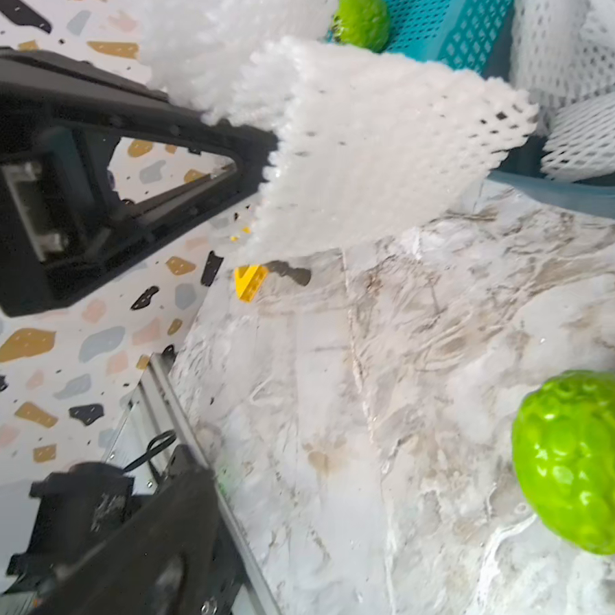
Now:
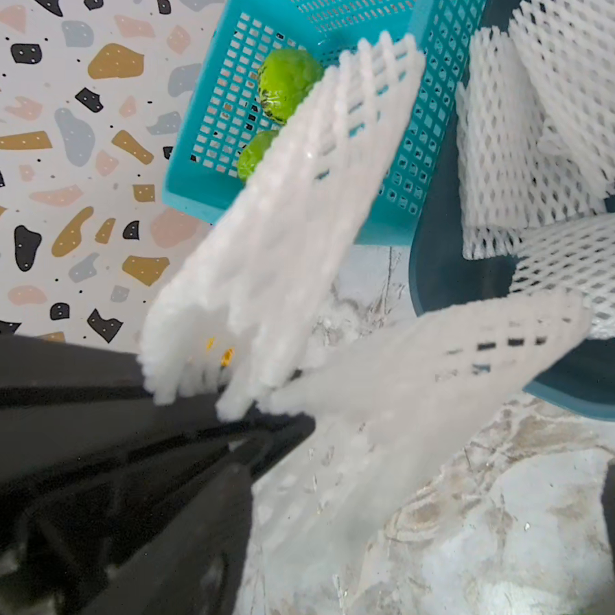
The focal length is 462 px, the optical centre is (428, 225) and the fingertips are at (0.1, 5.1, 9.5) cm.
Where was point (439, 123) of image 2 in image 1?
[499, 17]
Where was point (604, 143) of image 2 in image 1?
out of view
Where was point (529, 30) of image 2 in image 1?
out of view
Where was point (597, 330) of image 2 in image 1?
out of view
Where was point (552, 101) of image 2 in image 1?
out of view
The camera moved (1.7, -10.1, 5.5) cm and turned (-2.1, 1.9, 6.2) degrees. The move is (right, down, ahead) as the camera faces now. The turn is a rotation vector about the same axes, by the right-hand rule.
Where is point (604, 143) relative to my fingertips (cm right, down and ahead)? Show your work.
In image 1: out of view, so can't triangulate
Depth by eye ~ 21.3 cm
Right of the camera ~ 8.1 cm
Down from the camera ~ -3.5 cm
Offset = (right, down, depth) - fingertips = (8.1, -3.5, 21.3) - (0.1, 5.1, 9.5) = (8.0, -8.6, 11.8) cm
Would the fingertips close on that exact spot? no
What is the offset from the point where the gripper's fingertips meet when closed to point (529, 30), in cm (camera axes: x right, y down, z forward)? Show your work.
In image 1: out of view, so can't triangulate
Depth by eye ~ 23.4 cm
Right of the camera ~ 5.1 cm
Down from the camera ~ -9.2 cm
Offset = (right, down, depth) - fingertips = (5.1, -9.2, 23.4) - (0.1, 5.1, 9.5) = (5.0, -14.3, 13.9) cm
Would the fingertips close on that exact spot? no
